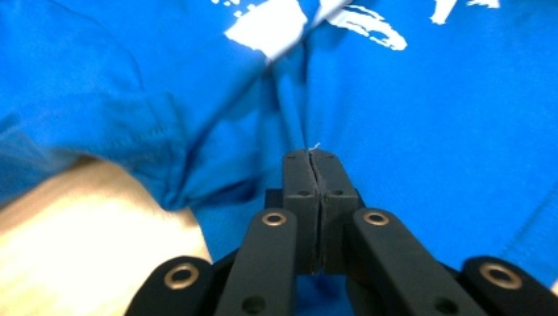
point (196, 23) vs point (178, 208) depth delta	5 centimeters
point (216, 107) range from camera	11 centimeters
distance camera to point (271, 198)	9 centimeters
estimated depth of point (223, 202)	10 centimeters
depth reading for point (227, 38)	13 centimeters
distance from camera to point (84, 80)	12 centimeters
